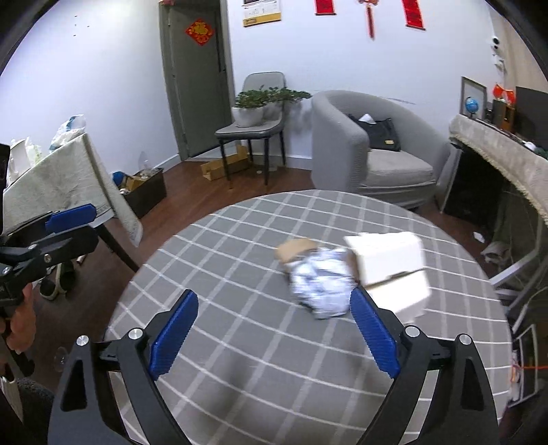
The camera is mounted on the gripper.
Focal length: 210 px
distance camera to the spot at pixel 142,300 - 20 cm
more distant of the spot at pixel 349,209 / the spot at pixel 204,131 - The spot at pixel 204,131
the spot at pixel 369,94 z distance from camera - 111 cm
depth at the spot at pixel 119,104 - 125 cm
estimated depth of the spot at pixel 305,327 - 18 cm
the spot at pixel 314,86 ↔ the spot at pixel 119,104 distance - 168 cm
estimated depth of the spot at pixel 314,86 - 123 cm
